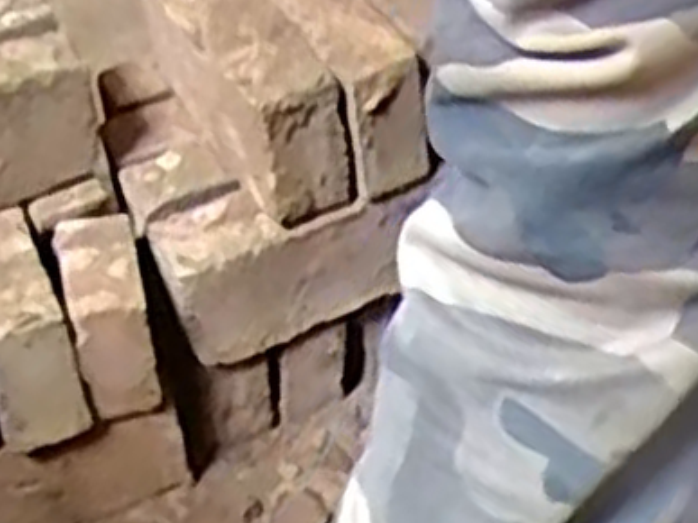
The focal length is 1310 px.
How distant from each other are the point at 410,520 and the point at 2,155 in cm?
64.8

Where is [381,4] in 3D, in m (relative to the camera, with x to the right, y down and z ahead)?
(0.024, -0.188, 0.948)

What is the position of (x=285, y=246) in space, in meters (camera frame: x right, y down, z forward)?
(-0.046, -0.011, 0.948)

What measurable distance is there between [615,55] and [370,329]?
791 mm

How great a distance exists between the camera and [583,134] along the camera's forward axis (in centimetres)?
31.3

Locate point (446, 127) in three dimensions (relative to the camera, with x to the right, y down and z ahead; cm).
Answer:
(2.6, -3.6, 35.4)

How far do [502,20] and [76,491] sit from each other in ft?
2.568

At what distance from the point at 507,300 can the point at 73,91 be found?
2.179ft

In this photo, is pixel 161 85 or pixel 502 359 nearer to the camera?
pixel 502 359

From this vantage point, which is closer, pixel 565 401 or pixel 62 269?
pixel 565 401

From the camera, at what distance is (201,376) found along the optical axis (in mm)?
1024

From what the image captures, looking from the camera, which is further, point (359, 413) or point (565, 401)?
point (359, 413)

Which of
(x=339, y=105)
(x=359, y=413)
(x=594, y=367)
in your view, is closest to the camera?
(x=594, y=367)

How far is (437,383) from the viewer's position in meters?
0.379

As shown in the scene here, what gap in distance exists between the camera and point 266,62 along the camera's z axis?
2.924 ft

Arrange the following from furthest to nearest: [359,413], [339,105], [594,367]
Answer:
[359,413] → [339,105] → [594,367]

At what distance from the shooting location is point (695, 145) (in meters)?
0.311

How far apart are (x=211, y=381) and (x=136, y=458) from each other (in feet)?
0.274

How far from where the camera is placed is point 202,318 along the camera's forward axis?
3.145 feet

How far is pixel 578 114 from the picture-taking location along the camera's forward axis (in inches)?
12.18

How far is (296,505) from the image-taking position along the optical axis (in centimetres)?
101.7

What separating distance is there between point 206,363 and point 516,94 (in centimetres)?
70.4

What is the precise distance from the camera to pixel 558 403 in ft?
1.177
